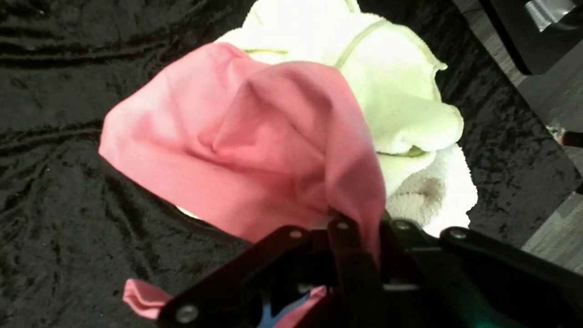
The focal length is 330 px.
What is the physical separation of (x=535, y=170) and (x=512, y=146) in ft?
0.166

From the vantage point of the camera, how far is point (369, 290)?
85 millimetres

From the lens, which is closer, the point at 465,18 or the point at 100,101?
the point at 100,101

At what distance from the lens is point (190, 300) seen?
88mm

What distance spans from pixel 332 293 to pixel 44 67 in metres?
0.321

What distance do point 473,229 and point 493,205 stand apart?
0.039m

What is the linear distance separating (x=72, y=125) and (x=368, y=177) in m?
0.286

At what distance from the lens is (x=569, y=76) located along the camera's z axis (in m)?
1.494

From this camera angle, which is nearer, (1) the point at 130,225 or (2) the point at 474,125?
(1) the point at 130,225

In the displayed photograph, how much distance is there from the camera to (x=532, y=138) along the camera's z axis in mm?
411

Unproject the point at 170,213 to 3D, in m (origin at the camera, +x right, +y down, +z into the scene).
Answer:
(-0.123, 0.048, 0.337)

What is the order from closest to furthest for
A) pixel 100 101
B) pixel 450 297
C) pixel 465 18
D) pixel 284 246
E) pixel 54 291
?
pixel 450 297 < pixel 284 246 < pixel 100 101 < pixel 54 291 < pixel 465 18

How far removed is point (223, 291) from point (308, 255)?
0.121 feet

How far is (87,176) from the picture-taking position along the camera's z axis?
0.314 meters

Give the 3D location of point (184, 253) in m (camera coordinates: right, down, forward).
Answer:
(-0.113, 0.091, 0.348)

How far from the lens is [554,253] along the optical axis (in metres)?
1.726

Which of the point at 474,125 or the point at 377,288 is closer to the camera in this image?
the point at 377,288

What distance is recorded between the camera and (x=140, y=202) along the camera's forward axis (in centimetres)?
32.8

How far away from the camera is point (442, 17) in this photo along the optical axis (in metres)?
0.353

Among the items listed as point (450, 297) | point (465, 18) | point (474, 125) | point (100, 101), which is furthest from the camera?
point (474, 125)

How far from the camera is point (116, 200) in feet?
1.062

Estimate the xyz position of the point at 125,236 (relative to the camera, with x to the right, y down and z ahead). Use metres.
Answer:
(-0.167, 0.070, 0.332)

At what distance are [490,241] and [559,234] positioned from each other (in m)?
2.074
